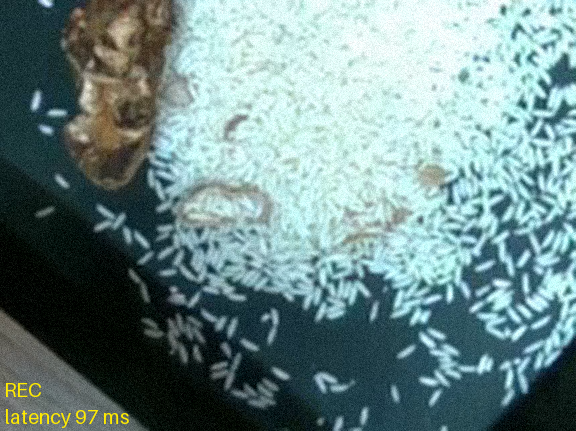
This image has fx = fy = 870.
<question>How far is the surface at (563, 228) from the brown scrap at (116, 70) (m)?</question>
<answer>0.144 metres.</answer>
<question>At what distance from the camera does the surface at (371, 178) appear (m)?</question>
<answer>0.280 metres.</answer>
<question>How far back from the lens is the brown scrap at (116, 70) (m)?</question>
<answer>0.258 metres.</answer>
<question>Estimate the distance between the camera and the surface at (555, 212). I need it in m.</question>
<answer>0.279 metres.</answer>
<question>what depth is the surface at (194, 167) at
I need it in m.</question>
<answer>0.282 metres.</answer>
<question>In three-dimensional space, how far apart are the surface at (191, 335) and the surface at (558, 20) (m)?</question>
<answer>0.148 metres.</answer>
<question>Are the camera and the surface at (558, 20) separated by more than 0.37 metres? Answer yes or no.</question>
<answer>No.</answer>
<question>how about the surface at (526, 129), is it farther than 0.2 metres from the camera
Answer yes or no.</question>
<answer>Yes.</answer>
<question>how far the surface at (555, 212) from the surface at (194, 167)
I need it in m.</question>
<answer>0.112 metres.</answer>
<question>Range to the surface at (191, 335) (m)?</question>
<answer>0.289 metres.</answer>
